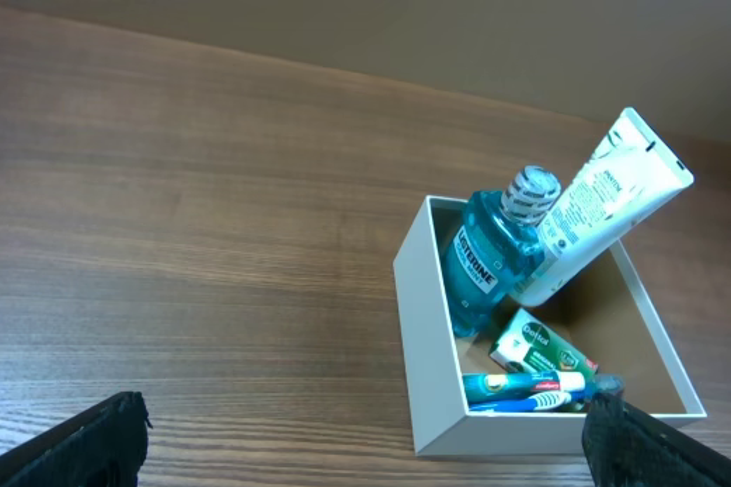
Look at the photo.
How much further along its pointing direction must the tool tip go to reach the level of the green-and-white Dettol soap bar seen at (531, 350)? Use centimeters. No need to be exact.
26 cm
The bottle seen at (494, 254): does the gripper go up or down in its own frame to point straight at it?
down
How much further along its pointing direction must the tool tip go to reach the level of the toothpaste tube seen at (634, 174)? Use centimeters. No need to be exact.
24 cm
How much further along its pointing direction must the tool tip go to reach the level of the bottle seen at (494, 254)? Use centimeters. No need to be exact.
24 cm
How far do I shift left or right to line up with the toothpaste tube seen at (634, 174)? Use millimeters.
191 mm to the right
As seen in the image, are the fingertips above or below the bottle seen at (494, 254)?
below
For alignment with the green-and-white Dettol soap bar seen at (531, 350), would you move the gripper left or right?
right
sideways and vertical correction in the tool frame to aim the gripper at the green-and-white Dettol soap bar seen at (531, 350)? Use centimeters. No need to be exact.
15 cm to the right, then 18 cm down
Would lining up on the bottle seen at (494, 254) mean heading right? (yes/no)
yes
